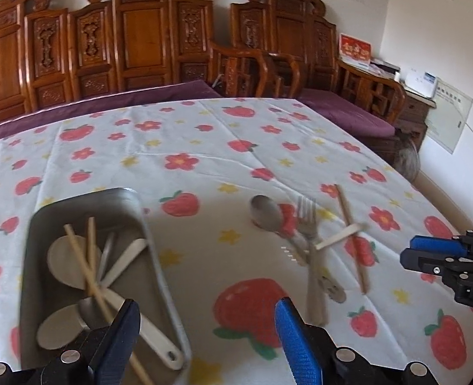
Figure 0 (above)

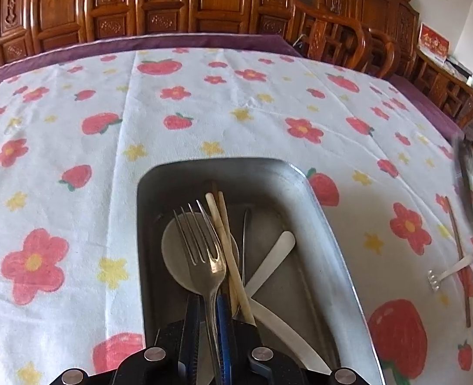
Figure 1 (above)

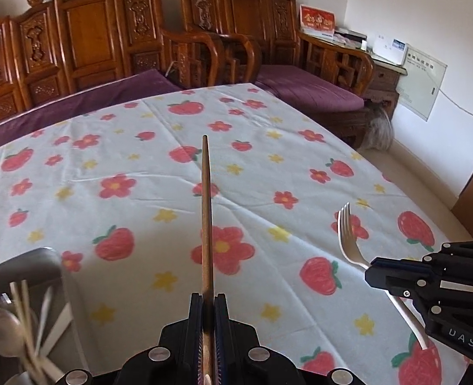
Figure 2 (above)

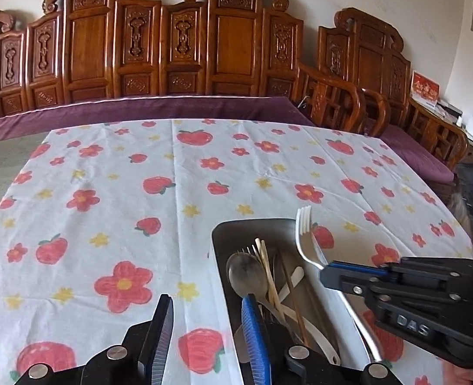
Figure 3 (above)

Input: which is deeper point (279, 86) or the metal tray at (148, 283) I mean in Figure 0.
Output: Point (279, 86) is deeper.
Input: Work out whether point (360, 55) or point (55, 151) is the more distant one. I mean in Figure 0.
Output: Point (360, 55).
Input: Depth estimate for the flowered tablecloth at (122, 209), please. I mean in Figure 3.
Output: 374mm.
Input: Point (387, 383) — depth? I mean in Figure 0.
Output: Point (387, 383) sits about 58mm away.
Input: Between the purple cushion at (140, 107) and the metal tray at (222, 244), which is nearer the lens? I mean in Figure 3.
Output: The nearer one is the metal tray.
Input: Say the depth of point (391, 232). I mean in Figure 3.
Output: Close to 424mm.
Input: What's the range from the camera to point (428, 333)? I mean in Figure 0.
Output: 217mm or so.
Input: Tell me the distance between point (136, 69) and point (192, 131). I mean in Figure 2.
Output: Straight line: 853mm.
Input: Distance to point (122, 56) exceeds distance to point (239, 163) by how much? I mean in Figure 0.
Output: Roughly 634mm farther from the camera.
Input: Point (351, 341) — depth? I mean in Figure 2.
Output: Somewhere near 223mm.
